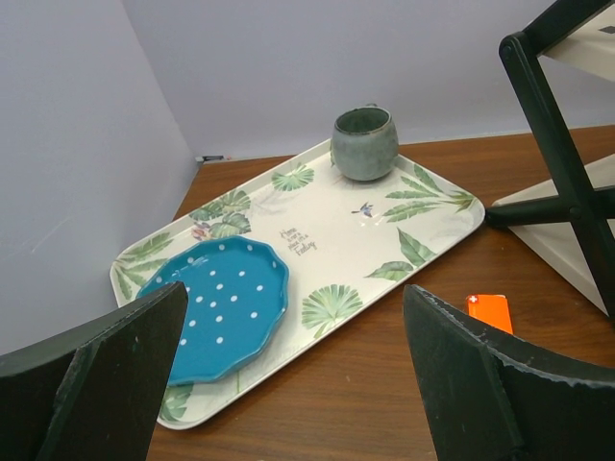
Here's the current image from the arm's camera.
- Robot gripper question: is the leaf-printed white tray at (351, 239) within 70 centimeters of the fingertips in a straight line? Format: JSON
- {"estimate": true}
- Would the round grey-green glazed mug at (363, 139) be to the left of the fingers in this picture? Format: JSON
- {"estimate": false}
- What horizontal direction, left or right, takes the round grey-green glazed mug at (363, 139) to the blue dotted plate at (233, 278) in this picture? Format: JSON
- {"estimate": "left"}
- The leaf-printed white tray at (351, 239) remains still. In the picture, must the round grey-green glazed mug at (363, 139) travel down or up to get to it? Format: JSON
- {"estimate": "down"}
- In the camera image, is the blue dotted plate at (233, 278) up or down from the round grey-green glazed mug at (363, 139)? Format: JSON
- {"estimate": "down"}
